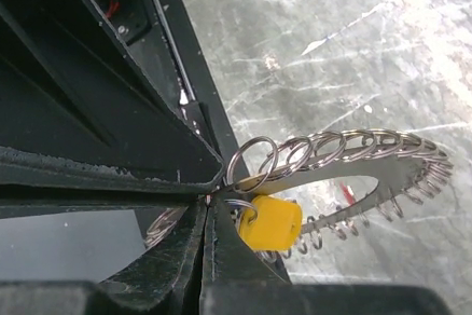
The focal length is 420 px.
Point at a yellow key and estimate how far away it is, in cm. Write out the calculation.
Position in the image: (273, 232)
Edge pixels: (264, 249), (276, 199)
Size in pixels = sqrt((276 - 264)^2 + (249 - 199)^2) = 51 px
Real size: about 2.1 cm
Depth = focal length * real size / size in pixels = 420 * 2.1 / 51 = 17.3 cm
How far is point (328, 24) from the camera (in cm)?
42.1
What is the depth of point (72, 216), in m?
0.565
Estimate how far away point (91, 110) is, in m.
0.118
